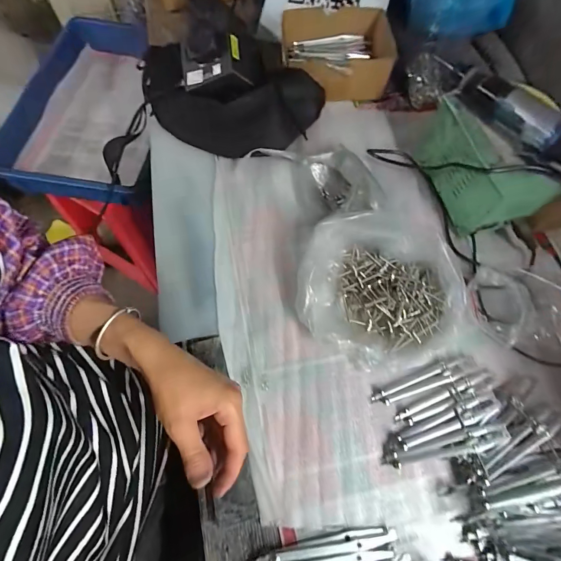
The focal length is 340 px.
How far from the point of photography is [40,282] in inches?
11.64

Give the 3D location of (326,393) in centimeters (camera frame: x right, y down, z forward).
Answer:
(5.0, 12.5, 37.0)

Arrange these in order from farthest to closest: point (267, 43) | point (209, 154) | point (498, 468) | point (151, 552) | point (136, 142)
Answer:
point (136, 142) > point (267, 43) > point (209, 154) > point (151, 552) > point (498, 468)

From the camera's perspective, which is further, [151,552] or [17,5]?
[17,5]

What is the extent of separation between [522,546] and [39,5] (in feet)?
6.881

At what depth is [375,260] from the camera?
417mm

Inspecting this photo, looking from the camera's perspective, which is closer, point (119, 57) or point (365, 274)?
point (365, 274)

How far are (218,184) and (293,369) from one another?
27.6 cm

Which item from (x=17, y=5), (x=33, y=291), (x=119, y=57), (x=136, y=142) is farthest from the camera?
(x=17, y=5)

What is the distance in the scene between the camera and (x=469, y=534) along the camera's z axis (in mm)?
322

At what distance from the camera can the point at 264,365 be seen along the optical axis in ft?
1.259

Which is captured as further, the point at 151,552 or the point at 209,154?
the point at 209,154

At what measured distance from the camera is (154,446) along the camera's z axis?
398mm

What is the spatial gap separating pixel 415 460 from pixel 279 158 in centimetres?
40.8

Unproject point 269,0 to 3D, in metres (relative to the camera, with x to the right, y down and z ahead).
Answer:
(-0.020, -0.477, 0.574)

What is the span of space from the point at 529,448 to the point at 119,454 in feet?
1.370

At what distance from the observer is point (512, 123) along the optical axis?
1.233 feet

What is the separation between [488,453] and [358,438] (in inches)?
4.99

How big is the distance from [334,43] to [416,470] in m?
0.625

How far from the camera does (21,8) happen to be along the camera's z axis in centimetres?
136.9

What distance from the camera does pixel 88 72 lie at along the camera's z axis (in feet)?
2.454

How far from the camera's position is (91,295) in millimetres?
308

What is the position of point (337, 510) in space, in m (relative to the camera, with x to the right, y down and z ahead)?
(0.056, 0.227, 0.331)
